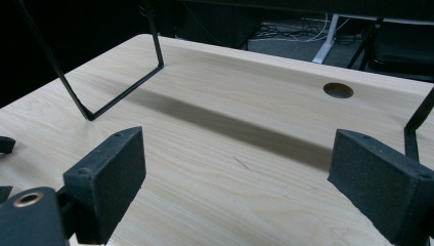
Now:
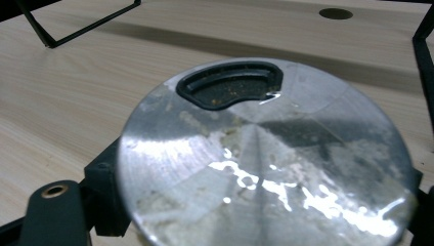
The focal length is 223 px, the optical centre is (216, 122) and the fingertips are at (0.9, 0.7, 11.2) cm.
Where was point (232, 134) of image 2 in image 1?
out of view
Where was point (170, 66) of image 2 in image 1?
[193, 150]
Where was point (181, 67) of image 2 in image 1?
[203, 152]
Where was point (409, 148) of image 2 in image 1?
out of view
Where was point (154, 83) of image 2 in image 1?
[179, 170]
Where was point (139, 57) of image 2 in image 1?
[166, 137]
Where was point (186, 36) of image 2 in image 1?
[206, 113]
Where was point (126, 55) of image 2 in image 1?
[154, 134]
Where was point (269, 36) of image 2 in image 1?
[278, 117]
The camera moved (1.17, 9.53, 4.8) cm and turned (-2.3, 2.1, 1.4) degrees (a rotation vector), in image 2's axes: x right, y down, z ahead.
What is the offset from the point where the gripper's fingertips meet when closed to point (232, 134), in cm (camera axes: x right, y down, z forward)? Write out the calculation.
Match in image 1: out of view, so can't triangulate
Depth by eye ≈ 6.5 cm
Right of the camera = (x − centre x) × depth ÷ focal length = (232 − 216) × 6.5 ÷ 223 = 0.5 cm
Down from the camera = (y − centre y) × depth ÷ focal length = (134 − 122) × 6.5 ÷ 223 = 0.3 cm
From the fingertips = (right, down, depth) − fingertips = (0.5, 0.3, 6.5) − (0.9, 0.7, 11.2) = (-0.4, -0.4, -4.7) cm
Between the fingers? maybe
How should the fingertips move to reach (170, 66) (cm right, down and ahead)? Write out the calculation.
Match in image 1: (193, 150)
Lens distortion: small
Corrected for the turn = (193, 150) rotated by (2.3, -2.1, -1.4) degrees = (185, 142)
Shift in y = 142 − 66 = 76 px
Pixels from centre = 142 − 122 = 20 px
Depth = (focal length × move down − pixels from centre × move ahead) ÷ shift = (223 × 9.53 − 20 × 4.8) ÷ 76 = (2125.19 − 96) ÷ 76 = 2029.19 ÷ 76 = 26.7 cm
Right of the camera = (x − centre x) × depth ÷ focal length = (170 − 216) × 26.7 ÷ 223 = -5.5 cm
Down from the camera = (y − centre y) × depth ÷ focal length = (66 − 122) × 26.7 ÷ 223 = -6.7 cm
From the fingertips = (right, down, depth) − fingertips = (-5.5, -6.7, 26.7) − (0.9, 0.7, 11.2) = (-6.4, -7.4, 15.5) cm
Between the fingers? no
